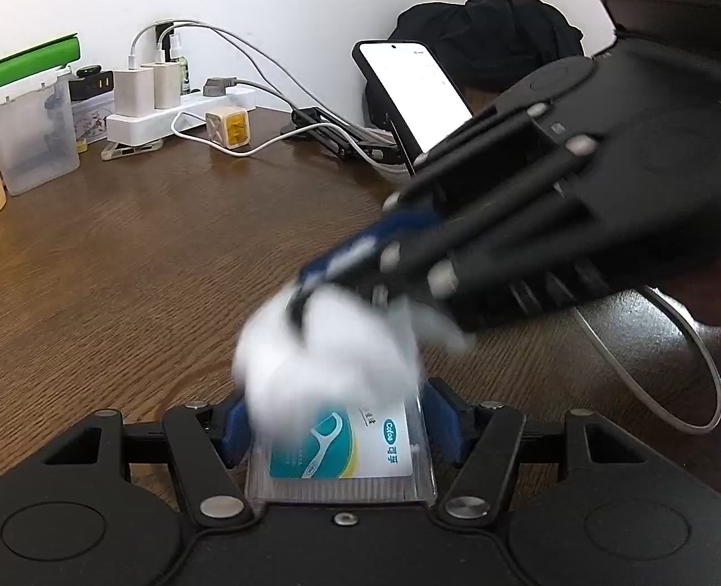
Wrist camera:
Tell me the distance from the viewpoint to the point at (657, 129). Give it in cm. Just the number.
7.4
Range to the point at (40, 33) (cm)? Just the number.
36.4
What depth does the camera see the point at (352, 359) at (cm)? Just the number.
11.1
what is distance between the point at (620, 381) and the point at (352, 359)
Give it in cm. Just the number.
14.5
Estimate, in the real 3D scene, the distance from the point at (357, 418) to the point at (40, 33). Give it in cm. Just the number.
64.3
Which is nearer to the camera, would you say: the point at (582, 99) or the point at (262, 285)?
point at (582, 99)
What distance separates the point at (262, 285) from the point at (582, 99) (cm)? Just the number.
17.6
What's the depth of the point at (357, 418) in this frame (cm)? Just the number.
11.2
